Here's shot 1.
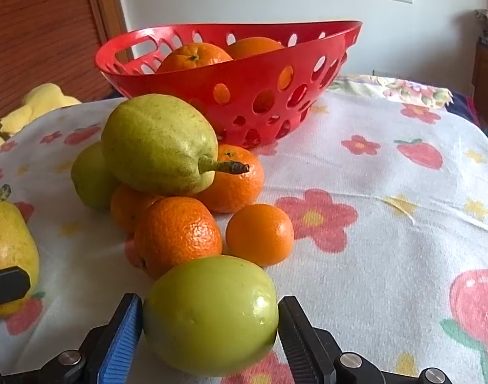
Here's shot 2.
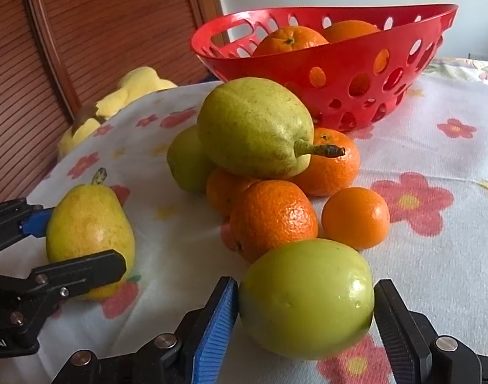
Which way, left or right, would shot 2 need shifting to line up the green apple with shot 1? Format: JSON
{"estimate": "left"}
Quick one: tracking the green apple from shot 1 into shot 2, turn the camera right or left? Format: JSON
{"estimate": "right"}
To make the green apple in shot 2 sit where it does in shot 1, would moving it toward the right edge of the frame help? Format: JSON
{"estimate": "no"}
